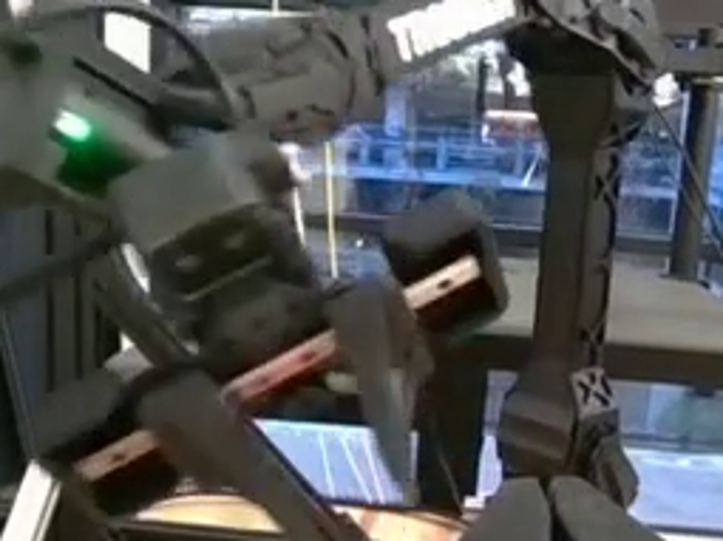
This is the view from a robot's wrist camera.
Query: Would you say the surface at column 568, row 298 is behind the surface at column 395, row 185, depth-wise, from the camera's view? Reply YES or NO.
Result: NO
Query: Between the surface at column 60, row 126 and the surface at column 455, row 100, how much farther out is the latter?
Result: 117.1 inches
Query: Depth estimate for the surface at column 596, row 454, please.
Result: 23.4 inches
